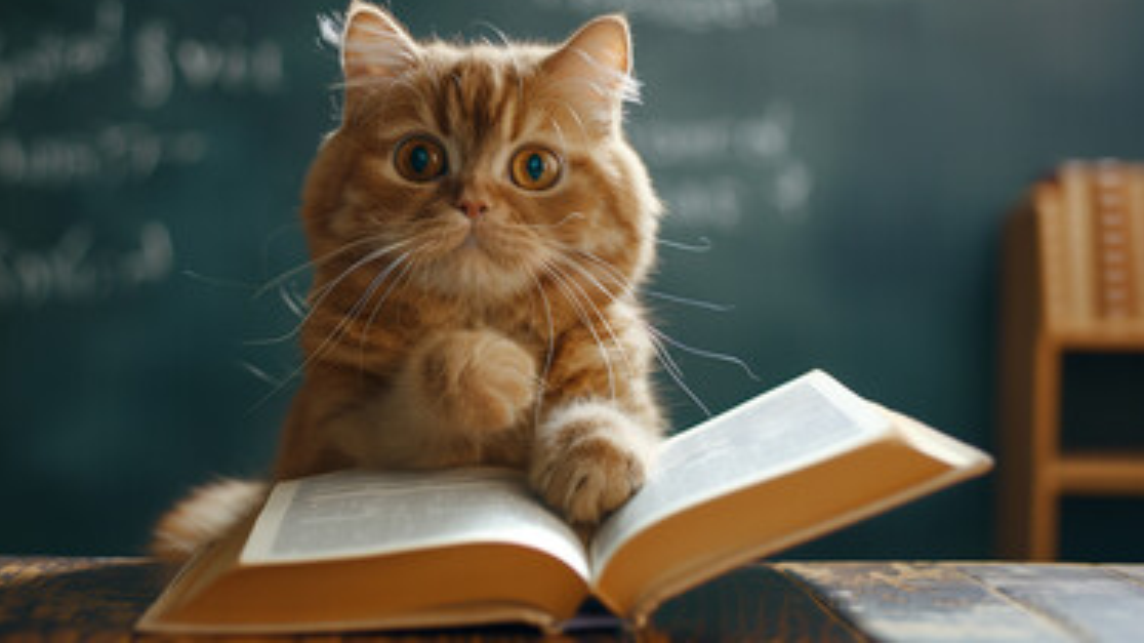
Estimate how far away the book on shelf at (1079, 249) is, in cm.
227.1
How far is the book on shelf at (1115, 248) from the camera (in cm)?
226.8
